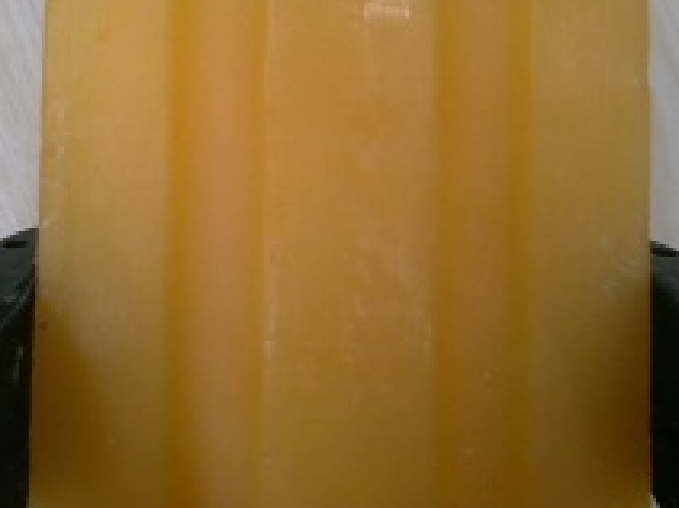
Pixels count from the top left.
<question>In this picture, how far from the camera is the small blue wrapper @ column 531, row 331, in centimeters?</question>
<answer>This image doesn't seem to have a small blue wrapper in it.</answer>
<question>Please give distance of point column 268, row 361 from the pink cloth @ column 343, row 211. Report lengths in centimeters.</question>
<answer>The camera can't see the pink cloth from here.</answer>
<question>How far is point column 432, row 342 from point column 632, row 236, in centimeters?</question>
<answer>About 2.4 centimetres</answer>
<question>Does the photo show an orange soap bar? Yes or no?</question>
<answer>Yes</answer>
